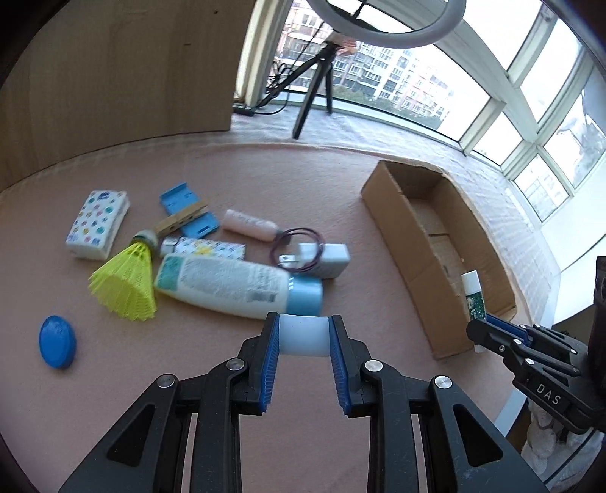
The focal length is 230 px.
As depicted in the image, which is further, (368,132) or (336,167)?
(368,132)

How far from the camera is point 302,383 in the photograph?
0.176 meters

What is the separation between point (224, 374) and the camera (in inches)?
2.88

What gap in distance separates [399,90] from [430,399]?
74.6 centimetres

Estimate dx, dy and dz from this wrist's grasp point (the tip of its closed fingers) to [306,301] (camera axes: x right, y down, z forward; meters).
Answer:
(0.002, 0.000, 0.056)

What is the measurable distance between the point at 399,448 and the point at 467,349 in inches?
8.07

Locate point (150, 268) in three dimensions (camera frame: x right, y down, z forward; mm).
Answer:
(-133, 8, 169)

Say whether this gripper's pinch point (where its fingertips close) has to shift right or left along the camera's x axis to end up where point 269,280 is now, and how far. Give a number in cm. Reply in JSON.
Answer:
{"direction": "left", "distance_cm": 2.8}

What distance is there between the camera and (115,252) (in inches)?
7.01

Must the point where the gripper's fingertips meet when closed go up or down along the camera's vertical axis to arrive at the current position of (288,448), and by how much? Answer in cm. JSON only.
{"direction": "down", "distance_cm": 11.7}

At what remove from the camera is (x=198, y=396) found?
6.6 cm

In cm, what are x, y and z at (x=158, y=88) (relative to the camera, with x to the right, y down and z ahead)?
(-21.3, -24.7, 21.9)

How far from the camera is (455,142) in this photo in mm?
750

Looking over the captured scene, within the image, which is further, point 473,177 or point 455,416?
point 473,177

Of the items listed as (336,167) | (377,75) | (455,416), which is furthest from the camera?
(377,75)

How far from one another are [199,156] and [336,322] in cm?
28.7

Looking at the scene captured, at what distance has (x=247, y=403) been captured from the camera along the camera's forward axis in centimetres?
6.4

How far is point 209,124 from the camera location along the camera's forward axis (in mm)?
304

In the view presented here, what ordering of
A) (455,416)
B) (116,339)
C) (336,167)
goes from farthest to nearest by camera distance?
(336,167)
(116,339)
(455,416)

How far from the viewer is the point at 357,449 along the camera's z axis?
0.152m

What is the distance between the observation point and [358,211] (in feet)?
1.001

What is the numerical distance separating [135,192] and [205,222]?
11.0 centimetres

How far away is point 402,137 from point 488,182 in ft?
1.690

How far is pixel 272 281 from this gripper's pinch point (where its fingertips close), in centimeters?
6.3

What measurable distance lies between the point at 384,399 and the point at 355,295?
17.7 cm

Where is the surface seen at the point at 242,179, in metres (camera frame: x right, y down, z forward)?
(-0.079, -0.100, 0.275)

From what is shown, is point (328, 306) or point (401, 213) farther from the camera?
point (401, 213)
